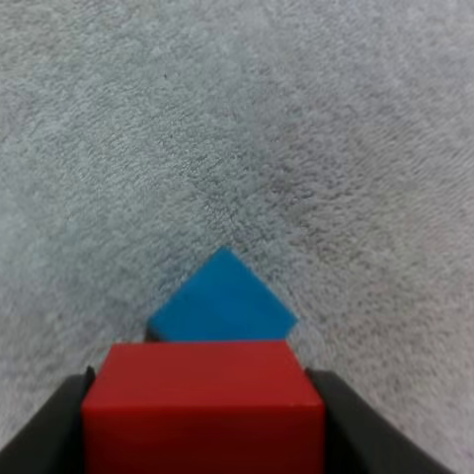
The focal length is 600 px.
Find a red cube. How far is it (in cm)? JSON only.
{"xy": [214, 407], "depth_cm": 9.4}
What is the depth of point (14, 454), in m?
0.083
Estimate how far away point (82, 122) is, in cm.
26.9
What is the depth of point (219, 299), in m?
0.220
